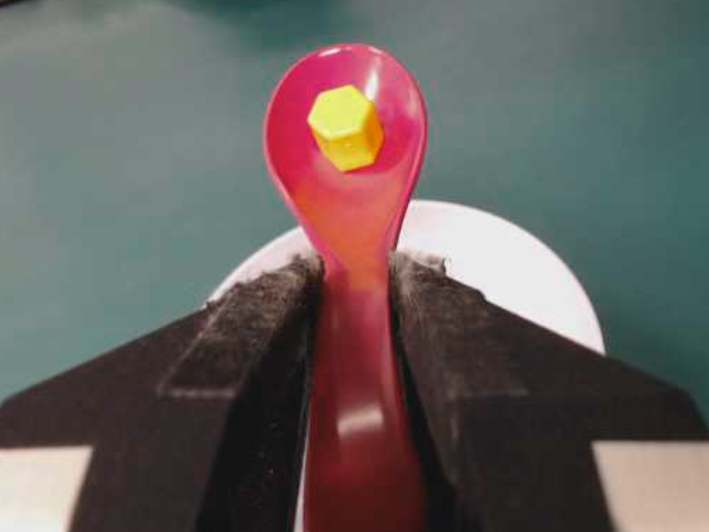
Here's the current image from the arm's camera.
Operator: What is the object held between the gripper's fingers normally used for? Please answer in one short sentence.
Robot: It is normally used for scooping, stirring or eating food.
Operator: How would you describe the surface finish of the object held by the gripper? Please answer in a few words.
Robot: Smooth and glossy.
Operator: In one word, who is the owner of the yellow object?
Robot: Unknown
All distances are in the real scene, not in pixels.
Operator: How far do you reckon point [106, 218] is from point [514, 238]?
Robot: approximately 24.8 centimeters
